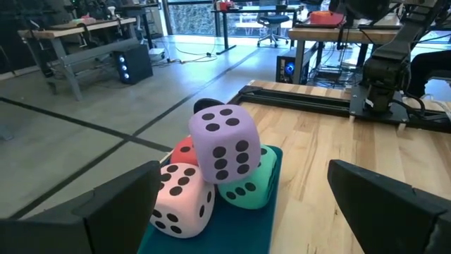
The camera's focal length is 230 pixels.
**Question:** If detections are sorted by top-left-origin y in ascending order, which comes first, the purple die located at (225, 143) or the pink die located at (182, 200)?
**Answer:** the purple die

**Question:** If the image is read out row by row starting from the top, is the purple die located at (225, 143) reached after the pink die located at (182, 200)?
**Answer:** no

